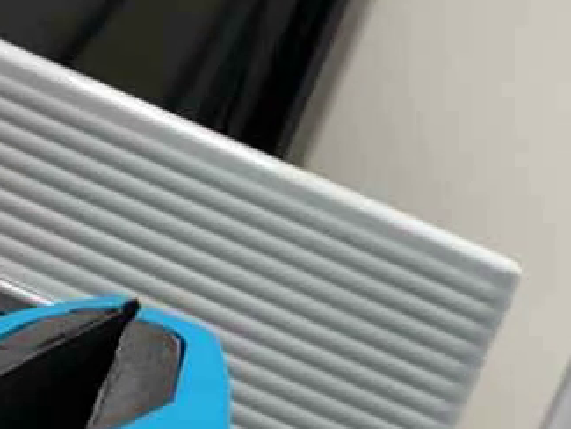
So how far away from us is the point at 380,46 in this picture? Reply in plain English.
Approximately 338 mm.
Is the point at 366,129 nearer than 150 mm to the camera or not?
no
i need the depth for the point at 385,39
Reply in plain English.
That's 337 mm.
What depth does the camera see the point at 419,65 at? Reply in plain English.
Roughly 329 mm from the viewpoint.
